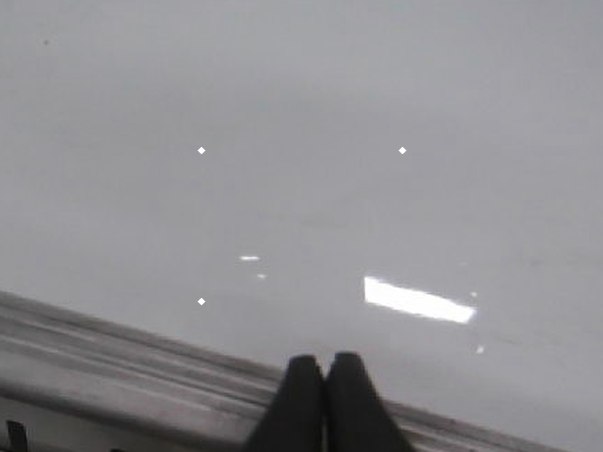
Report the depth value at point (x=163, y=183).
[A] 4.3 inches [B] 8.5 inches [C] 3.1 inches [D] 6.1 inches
D
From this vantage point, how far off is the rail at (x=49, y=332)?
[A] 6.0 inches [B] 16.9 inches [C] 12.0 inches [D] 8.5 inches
A
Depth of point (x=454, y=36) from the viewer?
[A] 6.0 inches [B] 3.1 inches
A
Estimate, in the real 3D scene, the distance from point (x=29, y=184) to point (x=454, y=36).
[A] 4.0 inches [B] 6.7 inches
A
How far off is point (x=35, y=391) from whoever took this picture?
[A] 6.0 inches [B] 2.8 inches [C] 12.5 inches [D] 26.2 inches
A
